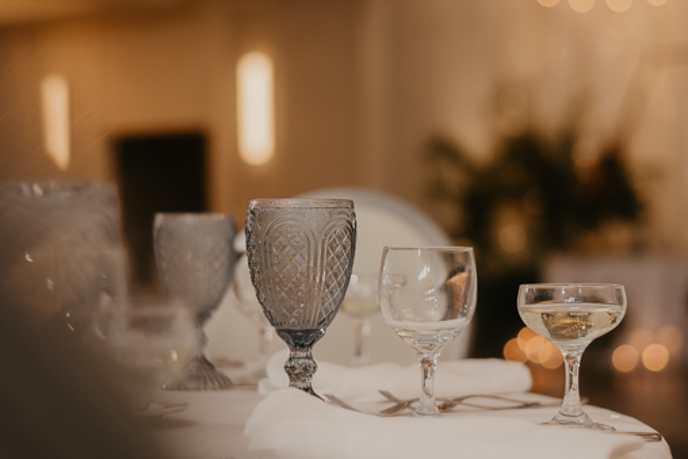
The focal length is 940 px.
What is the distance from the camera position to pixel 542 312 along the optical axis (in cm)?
90

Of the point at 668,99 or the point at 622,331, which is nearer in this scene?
the point at 622,331

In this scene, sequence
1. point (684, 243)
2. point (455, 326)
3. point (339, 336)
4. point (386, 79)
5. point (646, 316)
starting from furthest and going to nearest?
point (386, 79) → point (684, 243) → point (646, 316) → point (339, 336) → point (455, 326)

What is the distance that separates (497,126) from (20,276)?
7.83 metres

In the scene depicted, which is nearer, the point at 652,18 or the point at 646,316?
the point at 646,316

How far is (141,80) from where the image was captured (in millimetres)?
9054

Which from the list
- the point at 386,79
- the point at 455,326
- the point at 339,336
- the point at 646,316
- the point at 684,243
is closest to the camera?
the point at 455,326

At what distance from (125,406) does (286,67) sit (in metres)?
8.52

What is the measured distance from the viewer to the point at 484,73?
8.25 meters

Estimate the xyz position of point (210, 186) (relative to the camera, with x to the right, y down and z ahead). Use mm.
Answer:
(-1218, -397, 8740)

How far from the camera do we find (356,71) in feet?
28.1

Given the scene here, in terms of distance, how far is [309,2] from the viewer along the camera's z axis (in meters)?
8.53

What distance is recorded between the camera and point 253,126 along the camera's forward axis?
28.2 feet

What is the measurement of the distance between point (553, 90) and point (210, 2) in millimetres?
3235

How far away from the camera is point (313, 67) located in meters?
8.59

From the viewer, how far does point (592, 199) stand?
6.82 metres

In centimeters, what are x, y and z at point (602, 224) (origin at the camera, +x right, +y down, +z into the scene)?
(189, -4, 684)

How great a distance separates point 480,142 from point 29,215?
26.5 ft

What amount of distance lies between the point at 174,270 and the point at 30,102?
979 mm

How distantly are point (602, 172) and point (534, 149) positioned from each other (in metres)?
0.53

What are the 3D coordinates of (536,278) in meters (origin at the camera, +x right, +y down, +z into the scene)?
(1.25, 0.32, 6.05)

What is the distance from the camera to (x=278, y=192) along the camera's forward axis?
8.22m

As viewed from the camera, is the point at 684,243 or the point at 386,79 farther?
the point at 386,79
